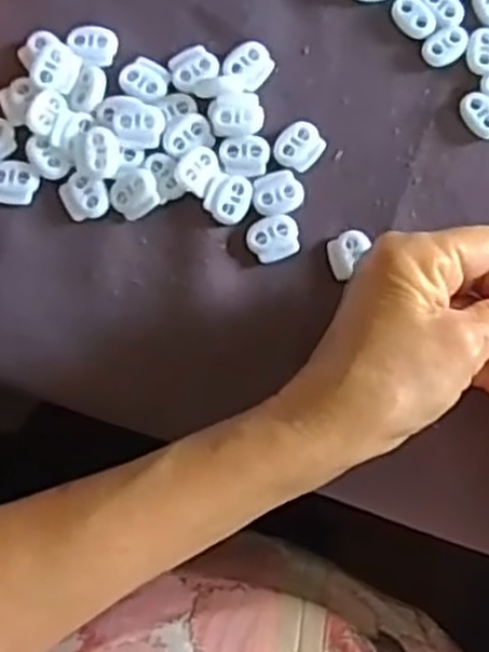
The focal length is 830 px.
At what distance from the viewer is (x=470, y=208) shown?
36.3cm

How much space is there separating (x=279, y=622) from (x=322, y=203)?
0.175 m

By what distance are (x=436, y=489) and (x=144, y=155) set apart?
0.194m

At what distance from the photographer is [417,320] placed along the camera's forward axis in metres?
0.289

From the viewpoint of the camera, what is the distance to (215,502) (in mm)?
297

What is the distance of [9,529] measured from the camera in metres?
0.298

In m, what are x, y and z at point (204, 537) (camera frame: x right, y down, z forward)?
(-0.013, 0.076, 0.310)

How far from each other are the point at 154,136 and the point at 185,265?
0.193ft

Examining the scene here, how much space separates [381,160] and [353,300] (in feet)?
0.305

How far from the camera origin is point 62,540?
0.294 metres

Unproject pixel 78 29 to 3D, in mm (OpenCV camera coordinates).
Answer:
(-75, -136, 384)

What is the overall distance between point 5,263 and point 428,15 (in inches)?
8.70

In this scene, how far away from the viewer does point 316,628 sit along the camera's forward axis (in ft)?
1.098

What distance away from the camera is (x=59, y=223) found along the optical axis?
375mm

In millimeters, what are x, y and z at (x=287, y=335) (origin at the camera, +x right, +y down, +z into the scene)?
(19, 4, 355)

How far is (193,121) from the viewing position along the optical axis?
372mm

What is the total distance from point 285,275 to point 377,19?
0.129 meters

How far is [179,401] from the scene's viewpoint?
13.56 inches
